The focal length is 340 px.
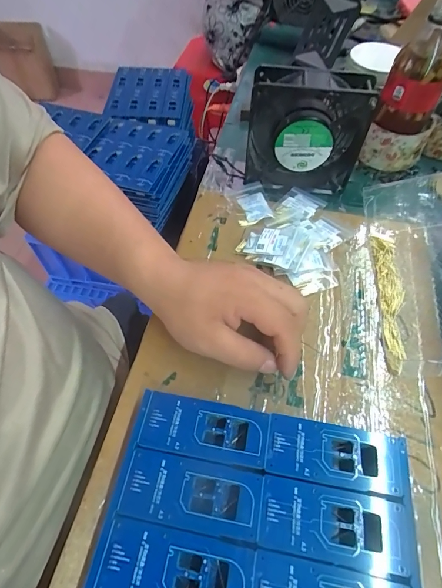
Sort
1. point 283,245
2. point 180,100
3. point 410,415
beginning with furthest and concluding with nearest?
point 180,100 → point 283,245 → point 410,415

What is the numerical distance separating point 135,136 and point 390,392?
2.070 feet

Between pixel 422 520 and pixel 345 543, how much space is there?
0.06 meters

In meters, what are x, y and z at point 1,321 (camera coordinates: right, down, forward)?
(-0.154, 0.019, 0.239)

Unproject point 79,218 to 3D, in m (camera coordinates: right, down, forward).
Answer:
(-0.130, -0.070, 0.315)

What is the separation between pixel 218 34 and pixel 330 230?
99.7 cm

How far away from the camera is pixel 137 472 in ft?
0.76

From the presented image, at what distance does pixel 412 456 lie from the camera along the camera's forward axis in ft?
0.83

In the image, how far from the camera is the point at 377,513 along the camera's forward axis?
0.22 metres

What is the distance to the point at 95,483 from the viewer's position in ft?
0.80

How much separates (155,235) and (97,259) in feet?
0.19

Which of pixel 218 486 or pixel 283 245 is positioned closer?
pixel 218 486

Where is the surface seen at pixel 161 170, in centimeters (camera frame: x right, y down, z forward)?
(-10.9, -22.5, 62.3)

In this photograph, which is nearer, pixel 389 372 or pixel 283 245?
pixel 389 372

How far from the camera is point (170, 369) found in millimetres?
290

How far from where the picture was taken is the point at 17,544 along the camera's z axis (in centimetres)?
22.8

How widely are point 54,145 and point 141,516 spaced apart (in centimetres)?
32.9

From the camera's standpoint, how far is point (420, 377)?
0.28 m

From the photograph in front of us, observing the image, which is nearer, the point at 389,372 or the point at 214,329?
the point at 214,329

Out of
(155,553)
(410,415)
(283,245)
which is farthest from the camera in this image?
(283,245)

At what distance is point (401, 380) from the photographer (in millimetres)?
283

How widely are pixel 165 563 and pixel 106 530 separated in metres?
0.04

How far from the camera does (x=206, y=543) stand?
0.693 ft
